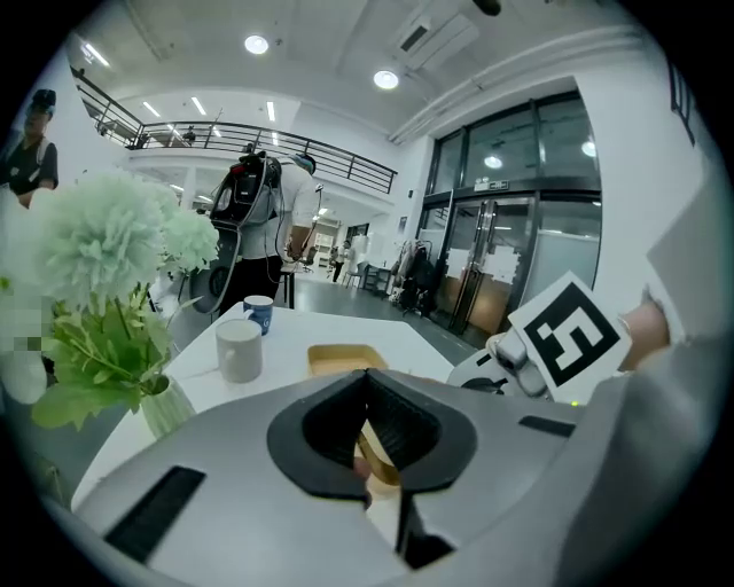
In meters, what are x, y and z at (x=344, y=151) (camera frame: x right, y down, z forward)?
(-0.448, -3.285, 3.561)

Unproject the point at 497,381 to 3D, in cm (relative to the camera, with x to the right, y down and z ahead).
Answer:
(12.1, 8.5, 12.1)

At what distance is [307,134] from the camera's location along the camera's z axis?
10.505 feet

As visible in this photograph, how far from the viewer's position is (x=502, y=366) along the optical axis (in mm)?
120

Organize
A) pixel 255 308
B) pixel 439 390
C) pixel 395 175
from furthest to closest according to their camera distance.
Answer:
pixel 395 175
pixel 255 308
pixel 439 390

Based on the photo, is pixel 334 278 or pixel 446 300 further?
pixel 334 278

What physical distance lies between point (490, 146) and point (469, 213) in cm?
142.1

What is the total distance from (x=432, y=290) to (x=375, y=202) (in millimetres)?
2611

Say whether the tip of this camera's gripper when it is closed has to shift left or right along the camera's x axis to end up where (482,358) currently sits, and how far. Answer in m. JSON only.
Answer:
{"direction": "right", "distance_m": 0.110}

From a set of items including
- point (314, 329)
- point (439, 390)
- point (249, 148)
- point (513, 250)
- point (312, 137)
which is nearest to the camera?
point (439, 390)

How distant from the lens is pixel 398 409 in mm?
71

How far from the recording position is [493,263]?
7.597ft

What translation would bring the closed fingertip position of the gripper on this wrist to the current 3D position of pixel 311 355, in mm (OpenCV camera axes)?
(-120, 97, 242)

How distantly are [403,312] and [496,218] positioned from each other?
239.5 centimetres

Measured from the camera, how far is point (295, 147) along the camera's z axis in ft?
10.617

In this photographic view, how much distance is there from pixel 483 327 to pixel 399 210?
3.168 metres

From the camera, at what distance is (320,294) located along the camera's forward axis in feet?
10.927

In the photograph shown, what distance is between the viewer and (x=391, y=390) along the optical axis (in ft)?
0.252

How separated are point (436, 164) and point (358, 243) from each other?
2819 mm

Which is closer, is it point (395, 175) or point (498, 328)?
point (498, 328)

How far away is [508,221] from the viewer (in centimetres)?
210.4

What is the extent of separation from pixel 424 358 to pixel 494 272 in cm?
261.7

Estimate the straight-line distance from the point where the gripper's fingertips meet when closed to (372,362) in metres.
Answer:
0.321

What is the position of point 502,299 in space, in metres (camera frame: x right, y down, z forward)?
(2.061, 0.194, 2.138)

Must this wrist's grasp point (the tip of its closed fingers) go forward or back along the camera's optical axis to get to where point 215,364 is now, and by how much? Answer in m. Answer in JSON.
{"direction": "forward", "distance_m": 0.156}

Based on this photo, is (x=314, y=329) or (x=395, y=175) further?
(x=395, y=175)

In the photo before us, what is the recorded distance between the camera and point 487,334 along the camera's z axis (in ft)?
7.439
